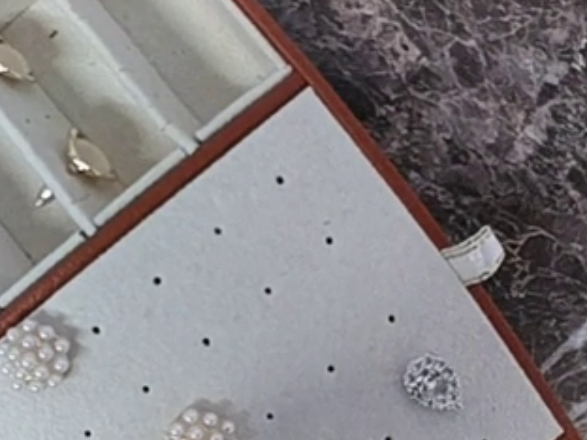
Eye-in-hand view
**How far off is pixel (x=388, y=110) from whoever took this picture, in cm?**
14

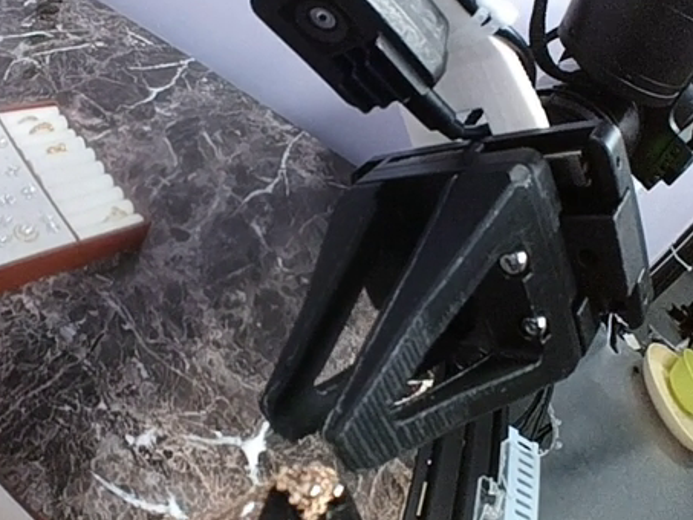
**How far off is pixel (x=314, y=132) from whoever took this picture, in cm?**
71

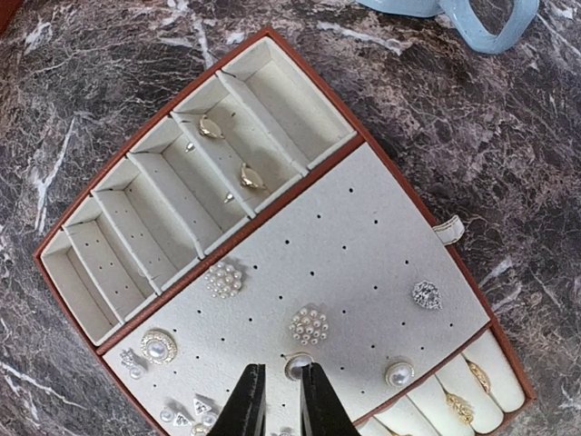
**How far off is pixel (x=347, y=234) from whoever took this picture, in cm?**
11

